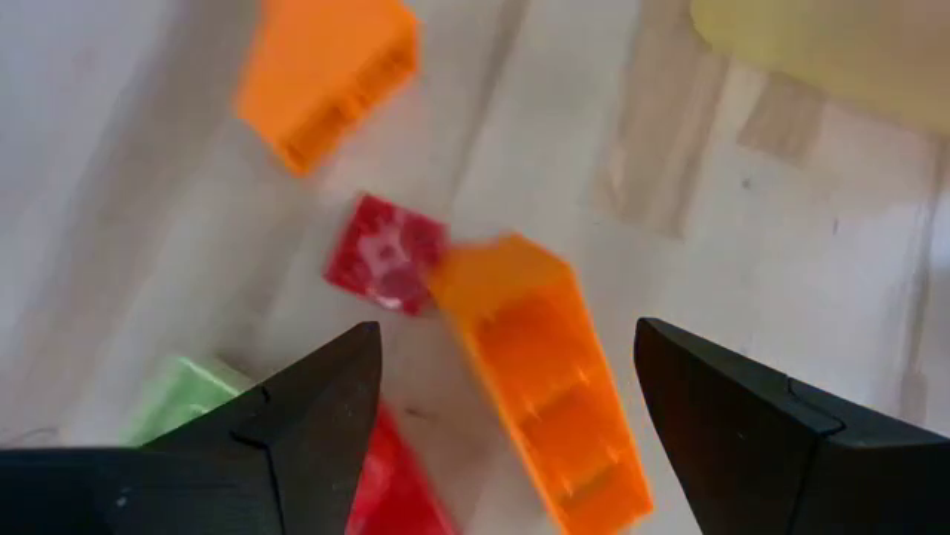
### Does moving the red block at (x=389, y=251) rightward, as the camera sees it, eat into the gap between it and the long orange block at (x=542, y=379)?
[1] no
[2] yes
2

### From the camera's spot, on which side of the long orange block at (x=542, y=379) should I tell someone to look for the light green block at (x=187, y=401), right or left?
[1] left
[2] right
1

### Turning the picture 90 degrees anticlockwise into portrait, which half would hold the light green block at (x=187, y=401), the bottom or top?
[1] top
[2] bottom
2

